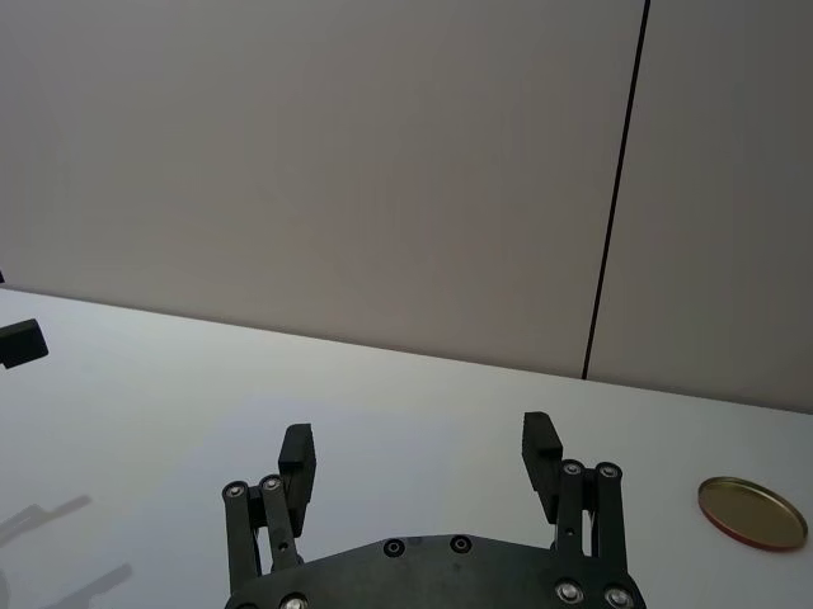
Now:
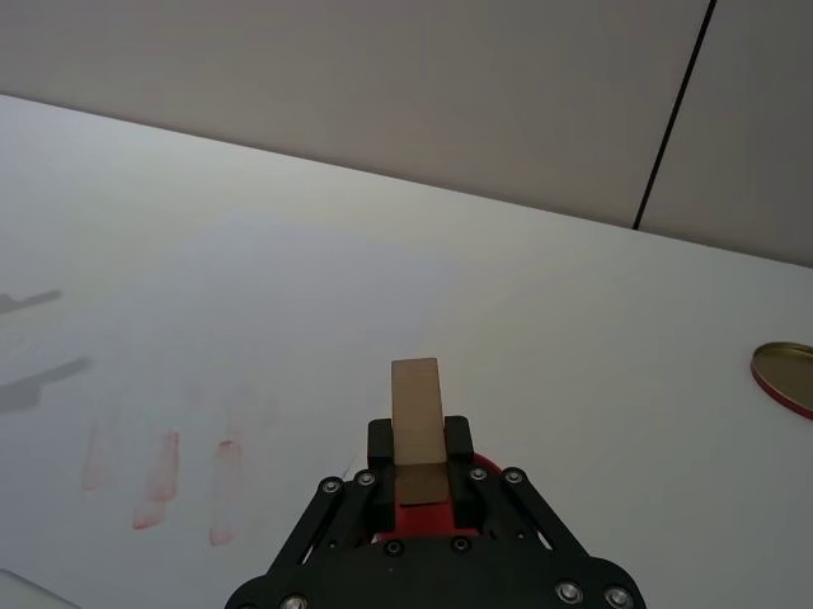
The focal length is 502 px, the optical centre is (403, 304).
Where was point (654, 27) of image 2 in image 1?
[574, 230]
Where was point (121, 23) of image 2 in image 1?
[124, 229]
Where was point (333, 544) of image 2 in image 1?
on the gripper
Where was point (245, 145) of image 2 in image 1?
[235, 323]
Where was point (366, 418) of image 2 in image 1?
hidden
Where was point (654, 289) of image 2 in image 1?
[611, 436]
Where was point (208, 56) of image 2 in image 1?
[204, 253]
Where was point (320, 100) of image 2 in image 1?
[305, 286]
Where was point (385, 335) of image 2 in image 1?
[393, 508]
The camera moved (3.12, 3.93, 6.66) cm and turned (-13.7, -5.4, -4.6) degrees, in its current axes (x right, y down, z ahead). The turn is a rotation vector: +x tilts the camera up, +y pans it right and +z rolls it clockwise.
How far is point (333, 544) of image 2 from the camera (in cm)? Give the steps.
Match in image 1: it moves with the camera, so can't triangulate
Depth ≈ 12.1 cm
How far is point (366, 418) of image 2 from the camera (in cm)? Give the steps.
Match in image 1: hidden, so can't triangulate
Depth ≈ 26.5 cm
